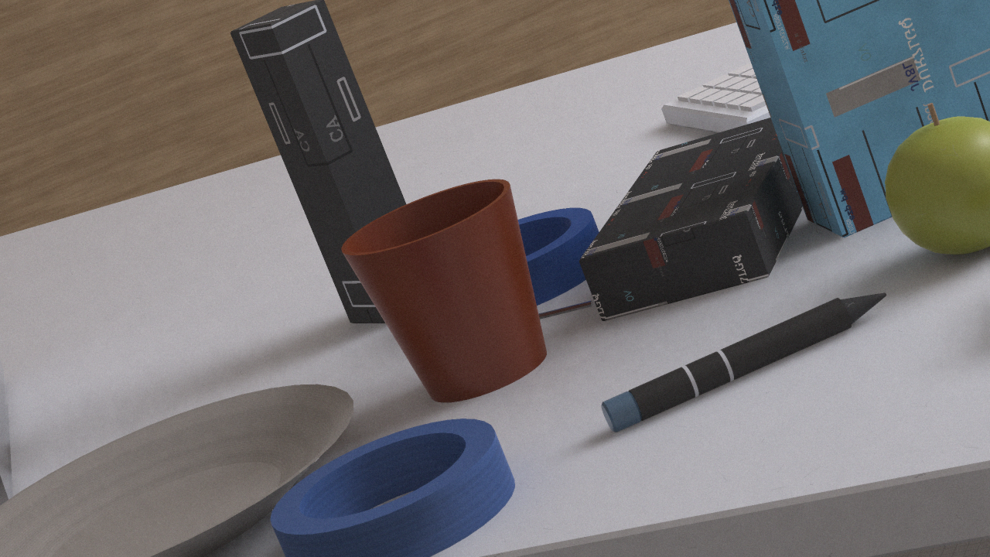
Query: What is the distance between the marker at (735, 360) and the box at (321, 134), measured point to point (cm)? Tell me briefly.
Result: Best guess: 36.2 cm.
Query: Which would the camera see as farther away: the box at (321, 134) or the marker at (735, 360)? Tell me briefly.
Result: The farther one is the box.
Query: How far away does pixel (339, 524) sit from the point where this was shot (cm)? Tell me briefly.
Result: It's 98.8 cm away.
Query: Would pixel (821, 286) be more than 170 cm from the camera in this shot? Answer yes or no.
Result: No.
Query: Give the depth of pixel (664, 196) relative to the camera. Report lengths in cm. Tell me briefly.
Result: Approximately 124.7 cm.
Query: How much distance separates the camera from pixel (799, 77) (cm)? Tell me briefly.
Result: Depth: 116.3 cm.
